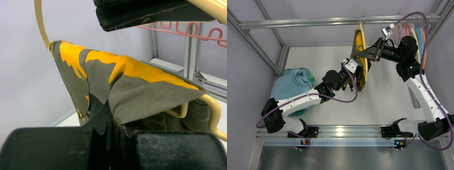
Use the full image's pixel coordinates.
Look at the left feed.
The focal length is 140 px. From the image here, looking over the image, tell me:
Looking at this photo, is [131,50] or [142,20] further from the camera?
[131,50]

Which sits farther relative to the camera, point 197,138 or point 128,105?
point 128,105

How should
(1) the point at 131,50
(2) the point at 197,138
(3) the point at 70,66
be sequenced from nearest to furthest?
1. (2) the point at 197,138
2. (3) the point at 70,66
3. (1) the point at 131,50

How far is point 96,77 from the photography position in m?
0.151

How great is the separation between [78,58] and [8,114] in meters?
0.507

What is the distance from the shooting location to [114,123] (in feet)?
0.289

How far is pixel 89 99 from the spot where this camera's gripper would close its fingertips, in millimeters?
53

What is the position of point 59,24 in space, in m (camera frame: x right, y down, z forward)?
(-0.206, -0.223, 0.505)

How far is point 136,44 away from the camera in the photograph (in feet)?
2.527

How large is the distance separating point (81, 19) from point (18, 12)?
0.207m

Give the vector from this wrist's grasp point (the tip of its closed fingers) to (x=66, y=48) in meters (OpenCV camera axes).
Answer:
(-0.076, -0.075, 0.060)

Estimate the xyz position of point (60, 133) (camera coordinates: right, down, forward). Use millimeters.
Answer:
(-13, 12, 34)

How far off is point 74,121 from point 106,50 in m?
0.360

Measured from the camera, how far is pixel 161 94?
85 mm

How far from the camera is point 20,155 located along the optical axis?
0.100 ft

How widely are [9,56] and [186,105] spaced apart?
546mm

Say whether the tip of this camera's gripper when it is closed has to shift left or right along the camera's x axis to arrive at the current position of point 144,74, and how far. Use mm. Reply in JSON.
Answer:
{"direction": "right", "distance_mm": 20}

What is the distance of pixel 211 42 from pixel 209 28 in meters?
0.076

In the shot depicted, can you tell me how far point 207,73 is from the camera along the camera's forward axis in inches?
26.27

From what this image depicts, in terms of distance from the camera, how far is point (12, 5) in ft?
1.349

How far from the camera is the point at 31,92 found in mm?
534

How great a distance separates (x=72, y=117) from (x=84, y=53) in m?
0.521

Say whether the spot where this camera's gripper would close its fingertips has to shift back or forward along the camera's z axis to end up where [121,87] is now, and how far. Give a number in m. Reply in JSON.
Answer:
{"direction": "back", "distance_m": 0.042}

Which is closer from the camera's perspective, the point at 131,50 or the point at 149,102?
the point at 149,102

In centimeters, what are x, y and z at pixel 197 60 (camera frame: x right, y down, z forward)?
(30.2, -9.3, 50.6)

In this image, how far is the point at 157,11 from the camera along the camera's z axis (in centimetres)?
6.2

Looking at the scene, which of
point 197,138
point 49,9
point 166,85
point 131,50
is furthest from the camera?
point 131,50
